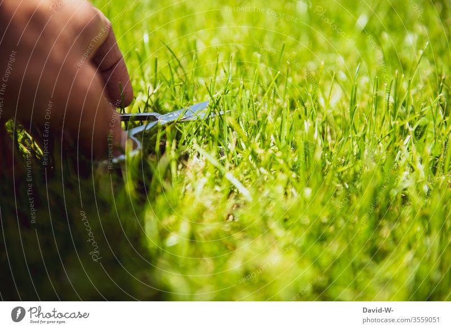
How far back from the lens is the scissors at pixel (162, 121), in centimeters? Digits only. 43.5
